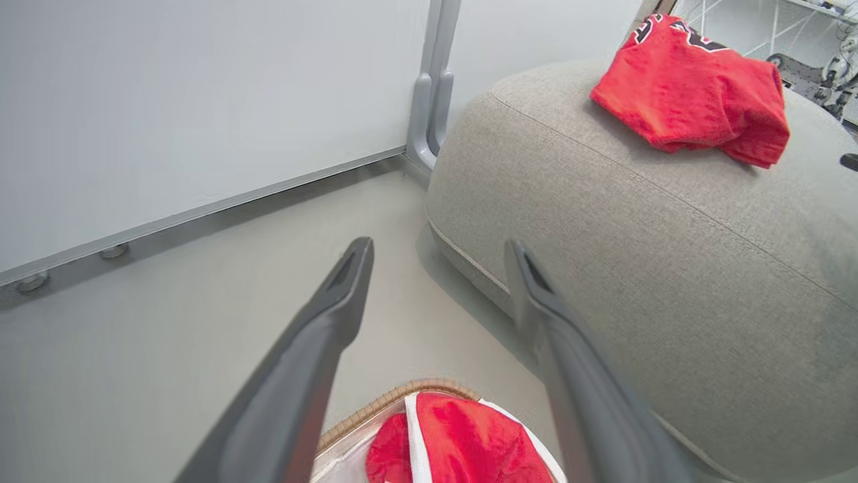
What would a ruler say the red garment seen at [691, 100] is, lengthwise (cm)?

17.8 centimetres

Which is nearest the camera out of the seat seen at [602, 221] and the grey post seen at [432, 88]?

the seat

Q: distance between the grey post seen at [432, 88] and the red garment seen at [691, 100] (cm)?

48.7 centimetres

